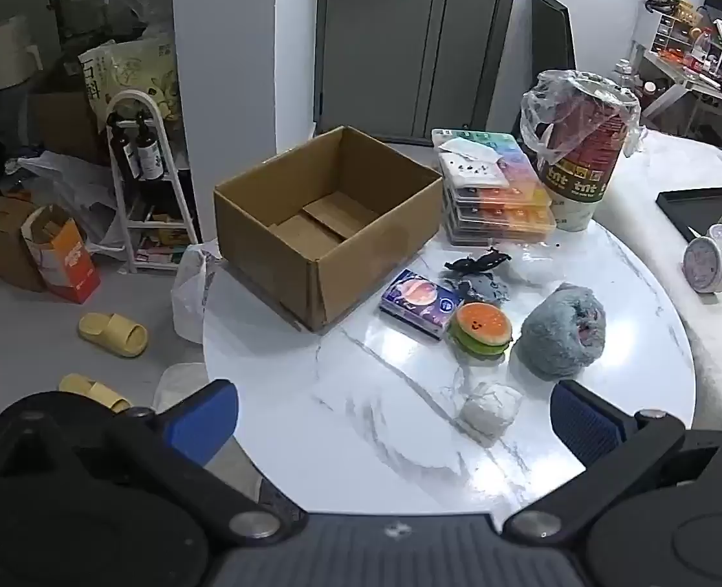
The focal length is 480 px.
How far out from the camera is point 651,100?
1.597 metres

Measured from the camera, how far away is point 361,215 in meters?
0.596

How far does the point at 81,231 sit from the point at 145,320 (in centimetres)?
38.5

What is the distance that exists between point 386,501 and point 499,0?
1.925 meters

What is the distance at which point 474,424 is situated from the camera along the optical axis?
399 millimetres

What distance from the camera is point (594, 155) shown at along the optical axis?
533 millimetres

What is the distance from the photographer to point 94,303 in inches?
53.23

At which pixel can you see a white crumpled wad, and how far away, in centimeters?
(490, 410), 38.8 centimeters

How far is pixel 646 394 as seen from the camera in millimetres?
434

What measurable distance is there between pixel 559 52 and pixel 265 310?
1528 millimetres

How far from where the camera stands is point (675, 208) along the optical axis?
1123 millimetres

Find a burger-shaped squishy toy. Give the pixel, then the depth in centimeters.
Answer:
(479, 329), 44.8 centimeters

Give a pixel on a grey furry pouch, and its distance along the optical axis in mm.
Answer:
[561, 329], 415 mm

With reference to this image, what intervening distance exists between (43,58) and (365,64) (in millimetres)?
1389

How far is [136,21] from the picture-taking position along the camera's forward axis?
1.602 meters

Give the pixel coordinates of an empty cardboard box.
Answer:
[330, 219]

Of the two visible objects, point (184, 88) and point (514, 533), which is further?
point (184, 88)

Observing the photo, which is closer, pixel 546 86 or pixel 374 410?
pixel 374 410

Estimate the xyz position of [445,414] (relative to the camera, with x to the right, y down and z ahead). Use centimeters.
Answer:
(7.4, 10.9, 41.7)

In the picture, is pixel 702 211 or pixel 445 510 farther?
pixel 702 211

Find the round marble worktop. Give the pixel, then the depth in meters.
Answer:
(628, 303), 0.527 meters

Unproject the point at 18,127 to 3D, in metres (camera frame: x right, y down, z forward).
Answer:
(-1.325, -0.603, 1.413)
